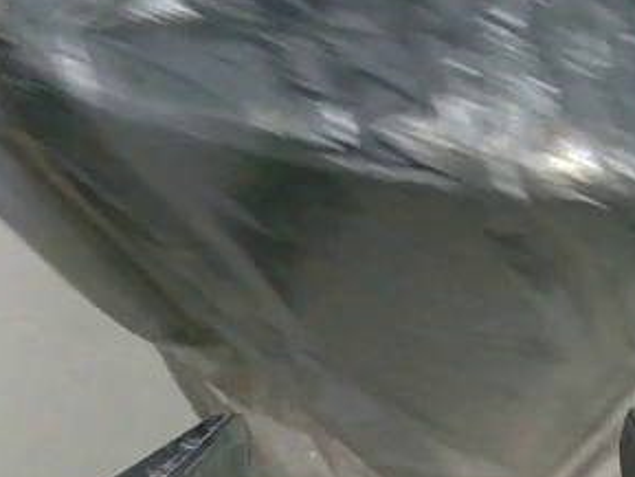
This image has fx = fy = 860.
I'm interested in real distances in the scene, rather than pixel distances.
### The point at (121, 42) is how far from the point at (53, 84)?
9 mm.

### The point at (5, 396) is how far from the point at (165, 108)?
294 mm.

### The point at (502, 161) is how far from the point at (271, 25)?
31 mm.

